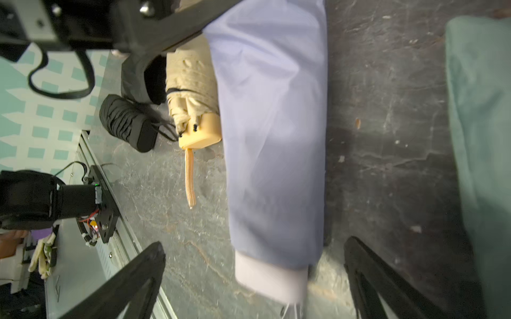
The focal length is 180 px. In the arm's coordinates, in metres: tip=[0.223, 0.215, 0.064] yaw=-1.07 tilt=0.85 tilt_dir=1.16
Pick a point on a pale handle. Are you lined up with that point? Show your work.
Pale handle: at (271, 278)
Where the gripper would land if it went straight down: (294, 234)
Gap right in the picture ≈ -0.005 m
Gap up in the picture ≈ -0.022 m
Picture right, in the arm's axes = (cos(yaw), sin(yaw)) = (cos(-1.07), sin(-1.07)) = (0.480, -0.877)
Picture up, in the arm's axes = (-sin(yaw), cos(yaw)) = (0.877, 0.480)
Move = gap right * picture right + gap up * picture up = -0.005 * (0.480, -0.877) + (-0.022) * (0.877, 0.480) = (-0.022, -0.006) m
New position = tip + move = (0.223, 0.215) + (-0.022, -0.006) = (0.201, 0.209) m
Distance to move = sqrt((-0.022)^2 + (-0.006)^2) = 0.023 m
Lined up (within 0.02 m)? 0.023 >= 0.02, so no
